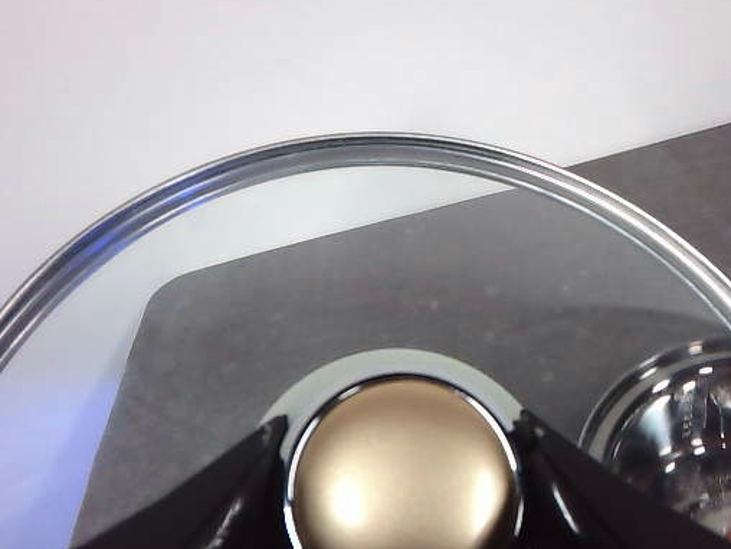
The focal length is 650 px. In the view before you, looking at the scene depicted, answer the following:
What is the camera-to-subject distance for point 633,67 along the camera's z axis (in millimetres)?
780

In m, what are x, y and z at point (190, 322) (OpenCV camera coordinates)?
(-0.219, 0.060, 0.835)

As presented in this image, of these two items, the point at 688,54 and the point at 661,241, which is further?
the point at 688,54

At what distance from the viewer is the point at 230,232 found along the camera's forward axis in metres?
0.869

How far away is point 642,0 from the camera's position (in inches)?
28.93

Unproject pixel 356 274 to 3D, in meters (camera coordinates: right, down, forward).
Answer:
(-0.011, 0.000, 0.812)

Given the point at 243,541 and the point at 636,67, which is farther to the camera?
the point at 636,67

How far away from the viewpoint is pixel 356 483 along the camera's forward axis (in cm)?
10.3

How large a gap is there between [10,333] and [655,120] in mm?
828

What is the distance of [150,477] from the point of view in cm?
64.6

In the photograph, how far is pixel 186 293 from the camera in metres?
0.889

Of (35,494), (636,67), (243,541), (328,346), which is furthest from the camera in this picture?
(35,494)

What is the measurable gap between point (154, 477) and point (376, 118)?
466 mm

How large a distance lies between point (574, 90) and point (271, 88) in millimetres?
361

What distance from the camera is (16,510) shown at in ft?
3.046

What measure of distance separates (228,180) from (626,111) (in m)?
0.754

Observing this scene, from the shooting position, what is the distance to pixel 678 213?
28.60 inches
